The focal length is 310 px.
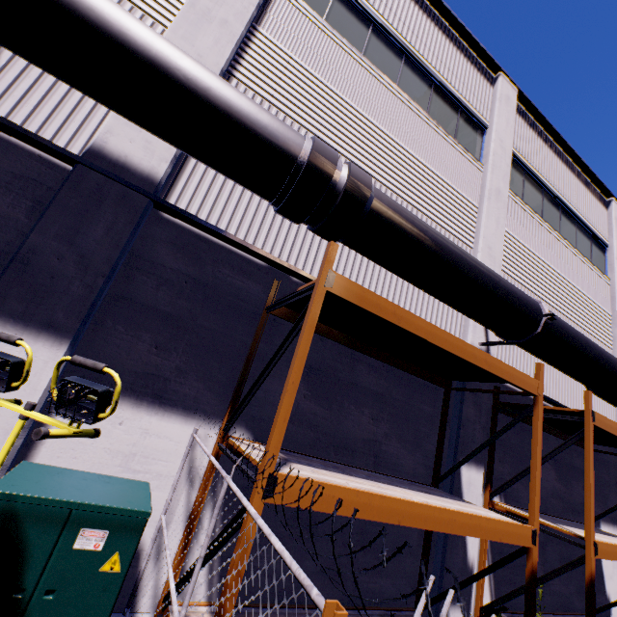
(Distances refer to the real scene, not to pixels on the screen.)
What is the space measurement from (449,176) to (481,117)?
317cm

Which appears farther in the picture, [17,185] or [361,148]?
[361,148]

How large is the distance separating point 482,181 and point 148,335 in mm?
9535

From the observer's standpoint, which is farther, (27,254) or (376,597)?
(376,597)

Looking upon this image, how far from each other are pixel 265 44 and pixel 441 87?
5582mm

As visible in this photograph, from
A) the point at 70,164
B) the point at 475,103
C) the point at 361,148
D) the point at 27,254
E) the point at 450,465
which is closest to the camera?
the point at 27,254

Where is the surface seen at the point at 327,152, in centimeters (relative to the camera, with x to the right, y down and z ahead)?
(26, -213, 422)

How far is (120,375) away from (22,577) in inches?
80.8

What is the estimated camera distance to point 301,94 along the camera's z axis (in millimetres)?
6340

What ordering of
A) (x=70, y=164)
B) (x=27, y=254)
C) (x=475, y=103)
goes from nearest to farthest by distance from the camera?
(x=27, y=254) → (x=70, y=164) → (x=475, y=103)

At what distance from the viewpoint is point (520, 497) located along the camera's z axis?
7512 mm

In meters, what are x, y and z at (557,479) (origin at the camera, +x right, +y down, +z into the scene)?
(6.76, 4.64, 8.37)

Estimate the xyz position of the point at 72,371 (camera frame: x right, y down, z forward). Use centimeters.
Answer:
(-295, 79, 387)

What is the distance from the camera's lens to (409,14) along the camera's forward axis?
8.66 meters

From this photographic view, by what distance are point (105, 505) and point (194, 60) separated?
4866 mm

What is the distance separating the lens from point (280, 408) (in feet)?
10.1

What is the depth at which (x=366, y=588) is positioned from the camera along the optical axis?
525cm

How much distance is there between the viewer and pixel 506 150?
9570mm

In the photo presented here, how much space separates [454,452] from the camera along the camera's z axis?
256 inches

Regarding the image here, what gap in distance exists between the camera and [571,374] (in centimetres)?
756

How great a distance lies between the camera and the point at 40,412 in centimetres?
363

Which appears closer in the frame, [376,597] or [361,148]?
[376,597]

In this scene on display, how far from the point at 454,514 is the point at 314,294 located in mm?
3302
